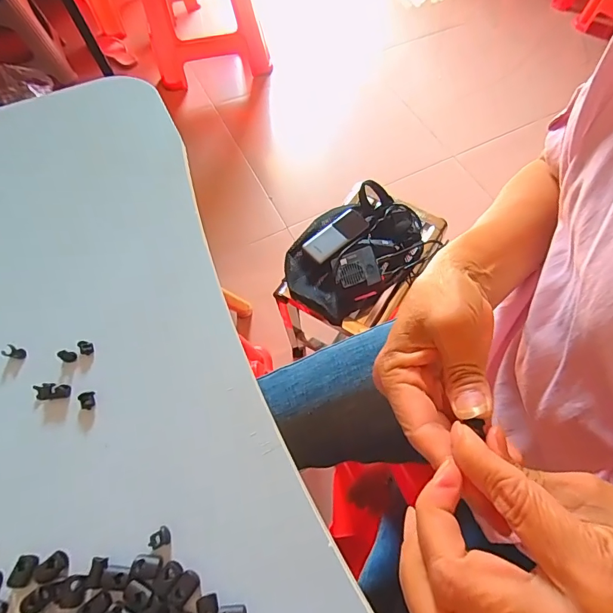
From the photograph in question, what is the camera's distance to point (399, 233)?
2.397ft

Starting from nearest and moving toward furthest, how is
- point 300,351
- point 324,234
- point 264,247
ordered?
point 324,234
point 300,351
point 264,247

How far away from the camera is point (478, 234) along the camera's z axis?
0.29 m

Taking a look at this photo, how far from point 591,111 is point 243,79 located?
1.39m

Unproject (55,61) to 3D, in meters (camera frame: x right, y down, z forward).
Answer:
(-0.784, -0.785, 1.379)

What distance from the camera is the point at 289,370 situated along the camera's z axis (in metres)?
0.42

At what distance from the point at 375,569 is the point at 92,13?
1.85 m

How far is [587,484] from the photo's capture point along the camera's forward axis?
0.17 meters

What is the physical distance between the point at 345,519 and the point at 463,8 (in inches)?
70.89

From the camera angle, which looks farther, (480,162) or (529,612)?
(480,162)

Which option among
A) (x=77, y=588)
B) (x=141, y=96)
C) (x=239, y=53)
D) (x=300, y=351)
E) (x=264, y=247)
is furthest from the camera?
(x=239, y=53)

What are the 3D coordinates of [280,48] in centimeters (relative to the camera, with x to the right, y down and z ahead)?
(-8.3, -91.0, 142.0)

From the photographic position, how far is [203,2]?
1504 millimetres

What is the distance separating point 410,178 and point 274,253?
18.64 inches

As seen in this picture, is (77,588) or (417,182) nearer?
(77,588)

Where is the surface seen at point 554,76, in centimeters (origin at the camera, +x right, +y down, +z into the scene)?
(109.2, -100.8, 163.2)

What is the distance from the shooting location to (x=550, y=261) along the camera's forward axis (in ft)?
0.90

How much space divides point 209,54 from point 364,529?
138.6 cm

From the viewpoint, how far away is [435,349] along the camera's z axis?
9.27 inches

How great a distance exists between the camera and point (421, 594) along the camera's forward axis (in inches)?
6.46

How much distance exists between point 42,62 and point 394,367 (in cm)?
160.6

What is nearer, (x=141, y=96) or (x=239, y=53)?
(x=141, y=96)

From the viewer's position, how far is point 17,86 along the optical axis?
4.211ft
